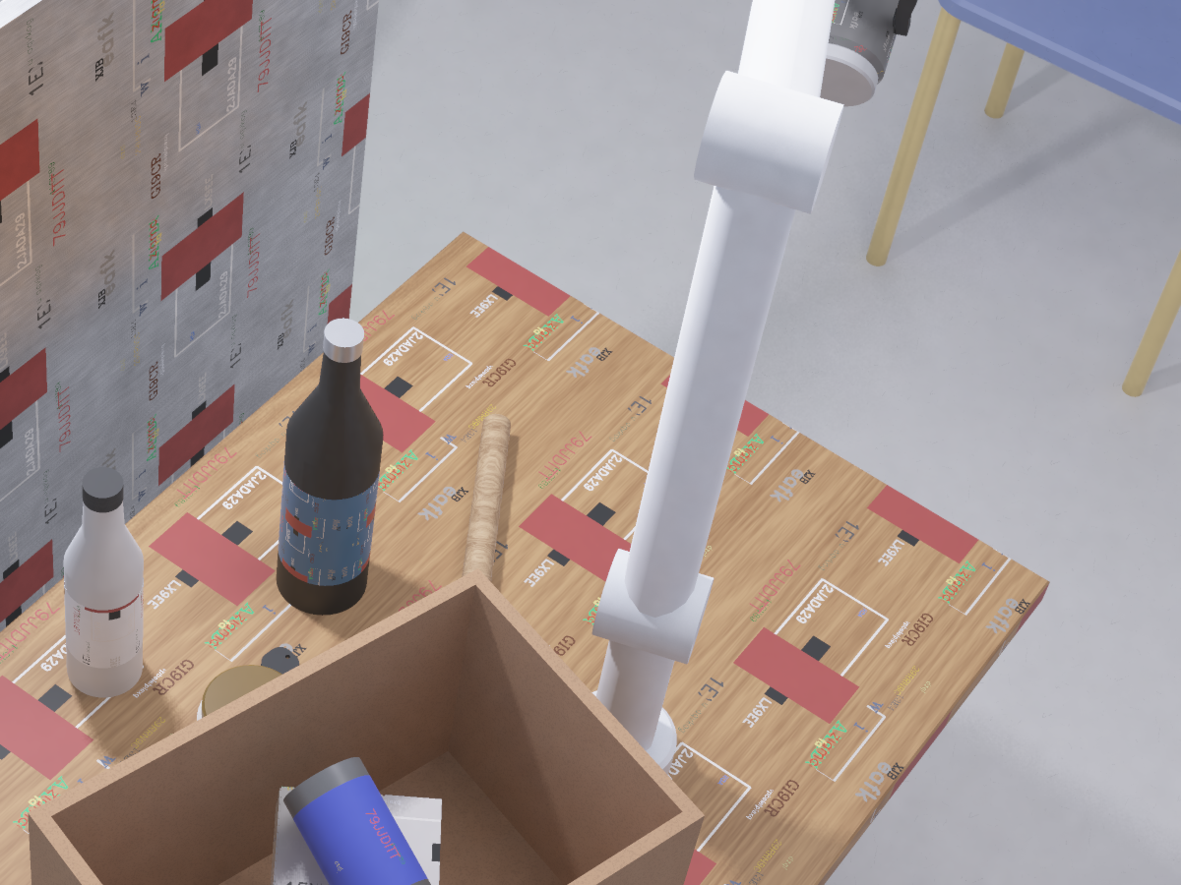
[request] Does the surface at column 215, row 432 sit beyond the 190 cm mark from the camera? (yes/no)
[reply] yes
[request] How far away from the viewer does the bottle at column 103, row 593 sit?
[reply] approximately 195 cm
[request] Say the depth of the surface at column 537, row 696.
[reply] approximately 189 cm
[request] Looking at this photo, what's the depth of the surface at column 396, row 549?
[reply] approximately 219 cm
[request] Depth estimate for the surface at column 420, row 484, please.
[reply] approximately 224 cm
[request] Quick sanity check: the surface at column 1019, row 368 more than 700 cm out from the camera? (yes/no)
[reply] no
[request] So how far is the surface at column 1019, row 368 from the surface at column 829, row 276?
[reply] approximately 28 cm
